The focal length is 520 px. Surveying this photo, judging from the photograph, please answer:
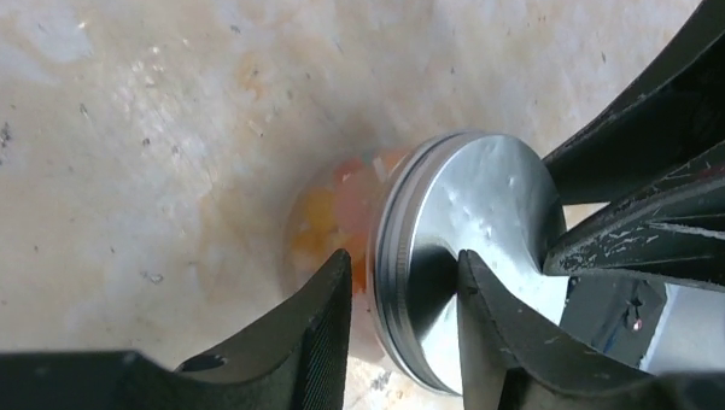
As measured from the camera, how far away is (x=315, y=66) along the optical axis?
19.5cm

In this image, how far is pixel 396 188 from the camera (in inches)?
5.79

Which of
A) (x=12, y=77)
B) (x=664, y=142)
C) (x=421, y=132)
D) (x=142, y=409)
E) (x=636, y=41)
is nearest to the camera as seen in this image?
(x=142, y=409)

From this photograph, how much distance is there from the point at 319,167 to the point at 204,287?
59 mm

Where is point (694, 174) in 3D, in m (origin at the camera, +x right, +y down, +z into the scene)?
(0.101, -0.009, 0.149)

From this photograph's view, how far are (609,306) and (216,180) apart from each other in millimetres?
284

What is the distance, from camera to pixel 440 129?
24.0cm

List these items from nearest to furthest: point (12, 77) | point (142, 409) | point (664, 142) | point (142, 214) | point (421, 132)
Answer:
point (142, 409)
point (12, 77)
point (142, 214)
point (664, 142)
point (421, 132)

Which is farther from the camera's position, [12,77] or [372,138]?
[372,138]

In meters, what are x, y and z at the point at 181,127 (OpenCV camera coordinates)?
(-0.055, -0.024, 0.165)

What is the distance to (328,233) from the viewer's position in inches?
7.04

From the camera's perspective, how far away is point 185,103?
166mm

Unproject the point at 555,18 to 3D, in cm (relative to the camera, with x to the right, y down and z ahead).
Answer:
(11.5, -11.1, 30.0)

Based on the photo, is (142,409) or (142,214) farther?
(142,214)

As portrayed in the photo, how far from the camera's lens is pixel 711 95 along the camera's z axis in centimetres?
17.1

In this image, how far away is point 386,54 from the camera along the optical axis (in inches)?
8.55

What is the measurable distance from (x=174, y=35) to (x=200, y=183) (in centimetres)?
4.6

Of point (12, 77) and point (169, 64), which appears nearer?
point (12, 77)

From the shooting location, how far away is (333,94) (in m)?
0.20

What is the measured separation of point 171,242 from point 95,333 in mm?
32

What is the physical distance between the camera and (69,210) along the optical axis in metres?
0.15

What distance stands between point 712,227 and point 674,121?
4.2 cm
